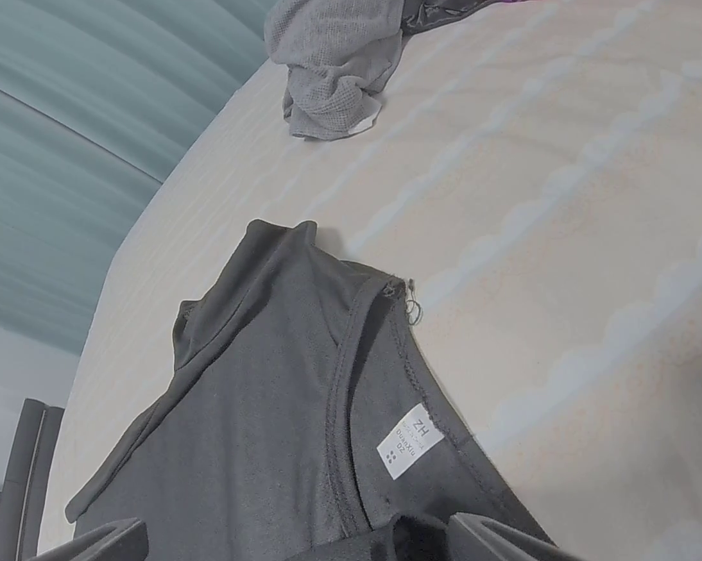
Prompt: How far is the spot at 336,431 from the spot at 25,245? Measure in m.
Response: Approximately 2.23 metres.

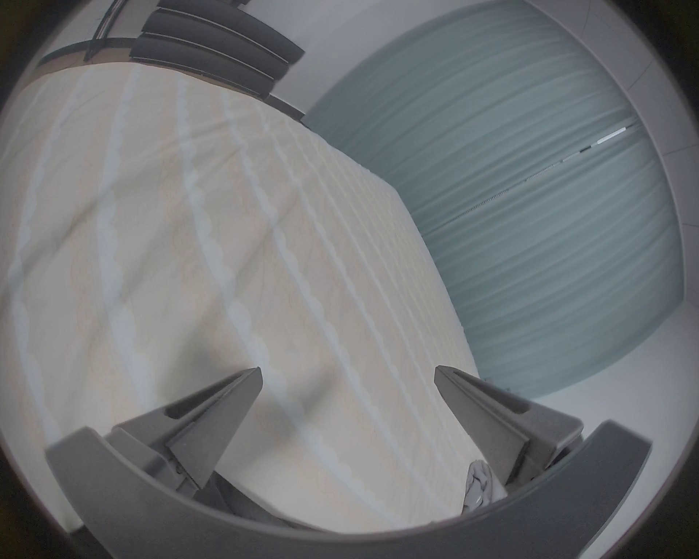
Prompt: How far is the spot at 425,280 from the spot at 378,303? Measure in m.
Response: Approximately 0.42 metres.

